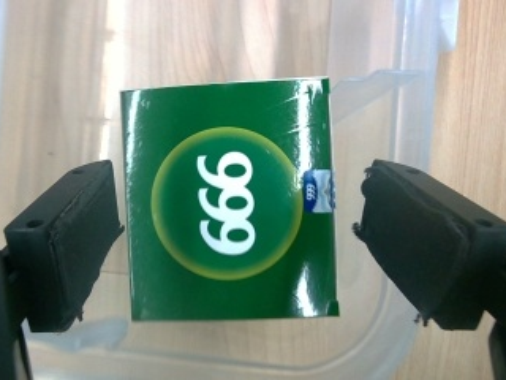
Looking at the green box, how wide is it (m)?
Somewhere near 0.078 m.
